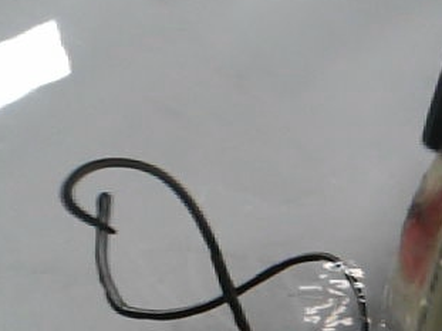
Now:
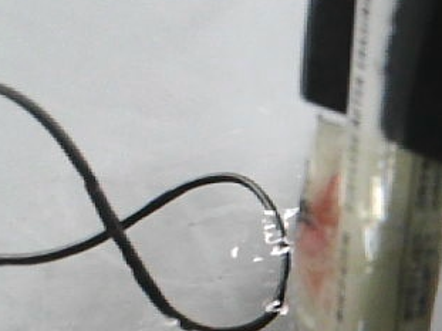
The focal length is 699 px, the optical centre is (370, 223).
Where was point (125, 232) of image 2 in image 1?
[238, 298]
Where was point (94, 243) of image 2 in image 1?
[213, 306]
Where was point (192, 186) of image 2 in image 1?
[294, 263]
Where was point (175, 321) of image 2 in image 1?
out of view
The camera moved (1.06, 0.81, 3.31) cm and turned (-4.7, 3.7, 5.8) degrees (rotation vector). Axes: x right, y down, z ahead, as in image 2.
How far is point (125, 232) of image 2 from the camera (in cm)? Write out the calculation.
Same point in image 1: (238, 298)
Lens distortion: small
Corrected for the turn = (238, 298) rotated by (4.7, -3.7, -5.8) degrees = (197, 256)
Parallax in x = 197 − 125 = 72 px
Pixels from centre = 197 − 370 = -173 px
Depth = (focal length × move right − pixels from centre × move ahead) ÷ parallax = (699 × 1.06 − (-173) × 3.31) ÷ 72 = (740.94 − (-572.63)) ÷ 72 = 1313.57 ÷ 72 = 18.2 cm
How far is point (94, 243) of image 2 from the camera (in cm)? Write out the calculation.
Same point in image 1: (213, 306)
Lens distortion: small
Corrected for the turn = (213, 306) rotated by (4.7, -3.7, -5.8) degrees = (173, 267)
Parallax in x = 173 − 94 = 79 px
Pixels from centre = 173 − 370 = -197 px
Depth = (focal length × move right − pixels from centre × move ahead) ÷ parallax = (699 × 1.06 − (-197) × 3.31) ÷ 79 = (740.94 − (-652.07)) ÷ 79 = 1393.01 ÷ 79 = 17.6 cm
